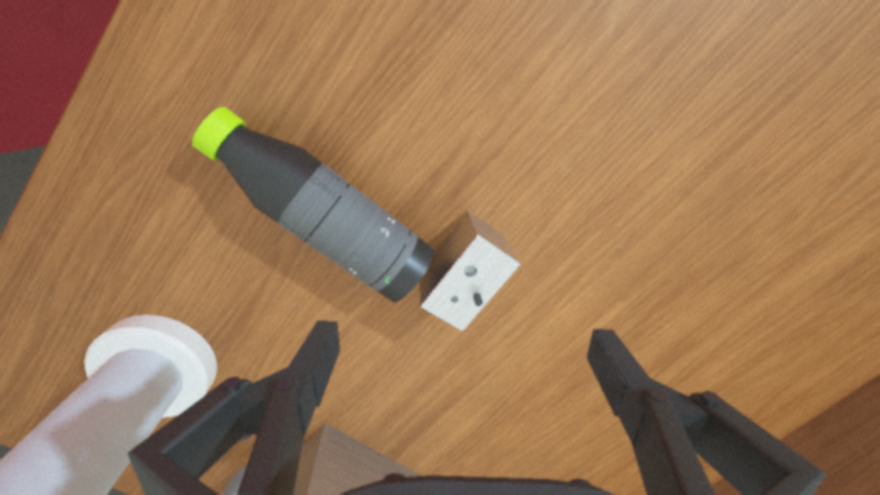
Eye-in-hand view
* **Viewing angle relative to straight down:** 24 deg
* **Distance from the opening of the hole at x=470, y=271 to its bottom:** 0.006 metres
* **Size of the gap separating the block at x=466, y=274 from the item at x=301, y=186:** 0.009 metres
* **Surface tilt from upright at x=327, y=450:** 0 deg
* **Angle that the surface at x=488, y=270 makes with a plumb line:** 90 deg
